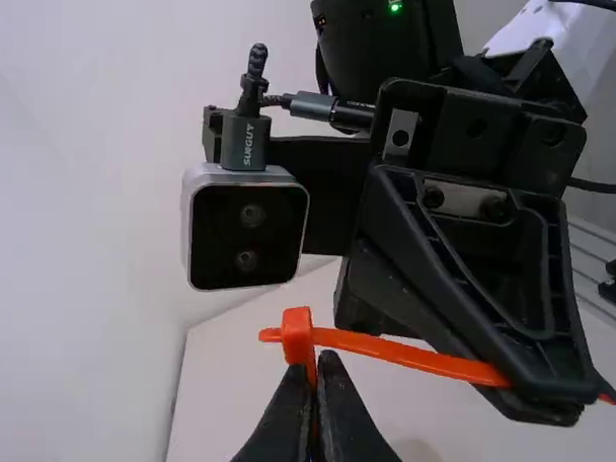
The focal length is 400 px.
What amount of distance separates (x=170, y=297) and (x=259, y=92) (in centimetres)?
86.5

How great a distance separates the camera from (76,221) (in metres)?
0.75

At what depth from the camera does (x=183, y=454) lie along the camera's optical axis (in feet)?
2.07

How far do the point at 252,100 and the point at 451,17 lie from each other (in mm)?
143

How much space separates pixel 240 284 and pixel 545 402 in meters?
0.10

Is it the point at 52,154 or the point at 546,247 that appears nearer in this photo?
the point at 546,247

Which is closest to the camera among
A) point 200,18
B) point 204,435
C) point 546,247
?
point 546,247

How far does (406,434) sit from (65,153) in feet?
2.50

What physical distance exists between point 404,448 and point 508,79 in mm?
440

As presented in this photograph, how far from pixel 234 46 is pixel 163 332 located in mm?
609

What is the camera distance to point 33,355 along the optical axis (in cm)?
51.5

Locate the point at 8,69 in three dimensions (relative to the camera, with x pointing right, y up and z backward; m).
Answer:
(-0.523, 0.283, -0.693)

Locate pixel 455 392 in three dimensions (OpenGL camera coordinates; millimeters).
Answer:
(197, -216, -522)

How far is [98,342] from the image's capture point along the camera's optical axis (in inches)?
25.48

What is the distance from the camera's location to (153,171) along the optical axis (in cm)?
80.1

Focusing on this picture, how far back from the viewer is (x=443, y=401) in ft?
1.70

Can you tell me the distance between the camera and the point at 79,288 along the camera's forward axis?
2.188 ft

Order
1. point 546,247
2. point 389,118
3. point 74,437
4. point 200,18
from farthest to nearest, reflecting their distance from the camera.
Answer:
1. point 200,18
2. point 74,437
3. point 389,118
4. point 546,247

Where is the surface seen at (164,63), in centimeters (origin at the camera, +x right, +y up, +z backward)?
(-26.6, 31.2, -73.3)

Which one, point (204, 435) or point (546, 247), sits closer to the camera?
point (546, 247)

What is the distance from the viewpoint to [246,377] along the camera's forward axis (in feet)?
2.39

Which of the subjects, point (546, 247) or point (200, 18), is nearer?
point (546, 247)

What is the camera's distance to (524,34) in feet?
0.79
